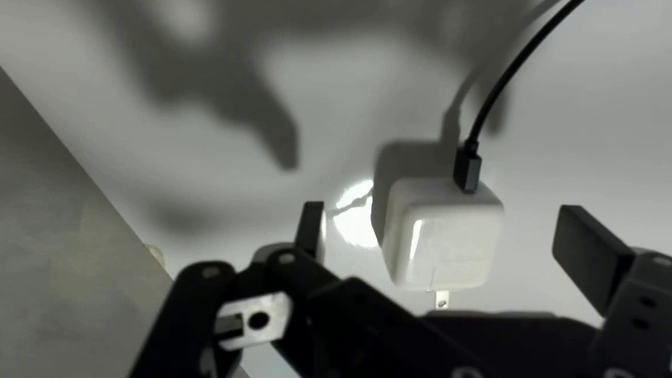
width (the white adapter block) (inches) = 2
